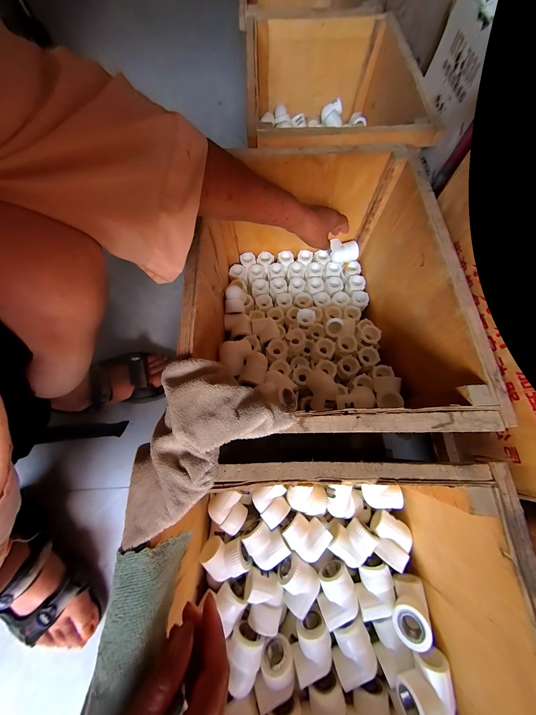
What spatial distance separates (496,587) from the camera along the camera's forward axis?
0.211m

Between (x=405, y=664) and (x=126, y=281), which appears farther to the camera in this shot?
(x=126, y=281)

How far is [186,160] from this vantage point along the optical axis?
7.67 inches

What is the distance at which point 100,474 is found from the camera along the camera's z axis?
0.447 meters

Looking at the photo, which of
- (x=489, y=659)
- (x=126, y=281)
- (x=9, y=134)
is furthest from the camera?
(x=126, y=281)

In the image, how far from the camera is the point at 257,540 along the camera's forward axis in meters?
0.324

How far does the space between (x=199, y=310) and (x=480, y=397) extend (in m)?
0.318

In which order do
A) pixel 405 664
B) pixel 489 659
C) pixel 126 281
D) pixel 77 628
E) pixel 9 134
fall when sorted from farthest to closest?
pixel 126 281, pixel 77 628, pixel 405 664, pixel 489 659, pixel 9 134

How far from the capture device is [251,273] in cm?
54.9

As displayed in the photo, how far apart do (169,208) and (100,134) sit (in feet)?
0.177

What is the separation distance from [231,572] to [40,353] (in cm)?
35.5

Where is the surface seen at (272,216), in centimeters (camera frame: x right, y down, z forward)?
(0.5, -18.0, 29.8)

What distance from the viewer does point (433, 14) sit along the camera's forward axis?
16.40 inches

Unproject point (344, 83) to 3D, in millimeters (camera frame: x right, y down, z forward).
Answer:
(190, -681, 578)

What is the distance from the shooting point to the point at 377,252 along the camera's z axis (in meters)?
0.463

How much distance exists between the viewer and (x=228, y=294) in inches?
17.73

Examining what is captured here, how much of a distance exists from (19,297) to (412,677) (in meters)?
0.528

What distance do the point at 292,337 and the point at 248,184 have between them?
24.2 centimetres

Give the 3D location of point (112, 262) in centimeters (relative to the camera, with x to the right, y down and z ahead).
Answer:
(-32.4, -19.7, 48.4)

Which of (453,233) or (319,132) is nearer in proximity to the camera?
(453,233)

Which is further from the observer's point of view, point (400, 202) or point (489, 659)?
point (400, 202)

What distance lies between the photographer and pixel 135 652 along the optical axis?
17.0 cm

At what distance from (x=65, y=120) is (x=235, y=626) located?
51.5 centimetres
